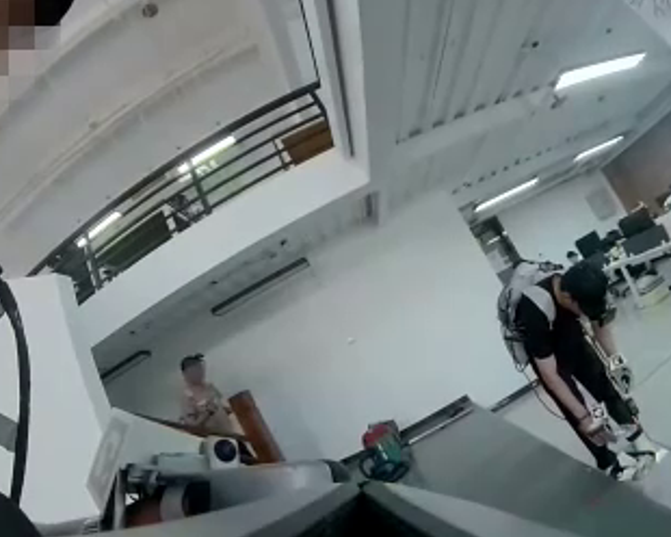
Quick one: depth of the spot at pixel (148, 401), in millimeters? Roughly 3568 mm from the viewpoint.
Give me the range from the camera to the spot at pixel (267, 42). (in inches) Close to 166.9 in.
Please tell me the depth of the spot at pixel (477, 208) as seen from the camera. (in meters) Estimated at 4.580 m.
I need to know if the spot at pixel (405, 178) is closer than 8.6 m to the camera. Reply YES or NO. YES.
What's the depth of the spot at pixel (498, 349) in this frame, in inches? The camera is 137.2 in from the spot at pixel (498, 349).
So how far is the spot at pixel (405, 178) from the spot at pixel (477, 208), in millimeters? Estimated: 1634 mm.
